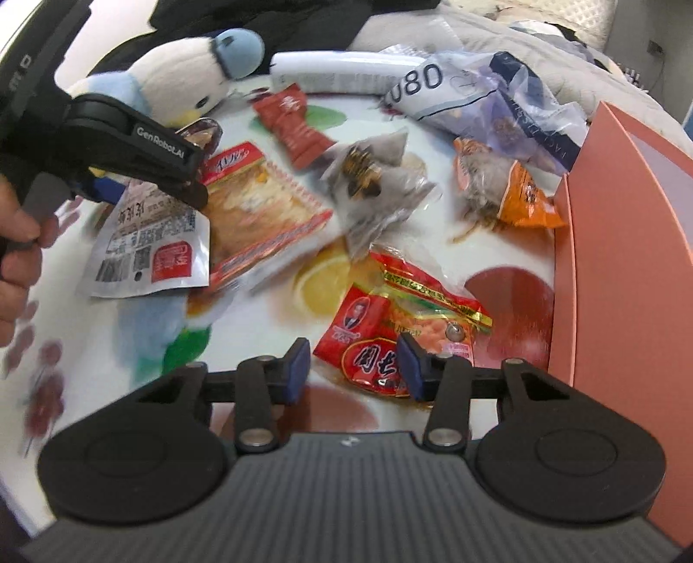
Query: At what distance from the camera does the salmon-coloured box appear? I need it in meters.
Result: 0.130
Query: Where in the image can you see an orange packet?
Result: (511, 195)
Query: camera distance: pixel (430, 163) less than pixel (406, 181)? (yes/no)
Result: no
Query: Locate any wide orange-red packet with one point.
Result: (260, 208)
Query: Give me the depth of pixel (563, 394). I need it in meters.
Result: 0.065
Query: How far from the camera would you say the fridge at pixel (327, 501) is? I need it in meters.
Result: can't see any fridge
